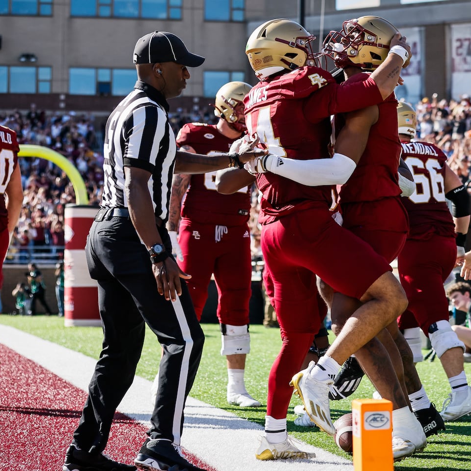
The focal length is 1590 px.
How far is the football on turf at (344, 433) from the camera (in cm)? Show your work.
Edges: (345, 413), (345, 452)
Real size ≈ 18.3 cm
Apparent size = 452 - 413 = 39 px
Distance = focal length × real size / apparent size = 1590 × 18.3 / 39 = 746.1 cm
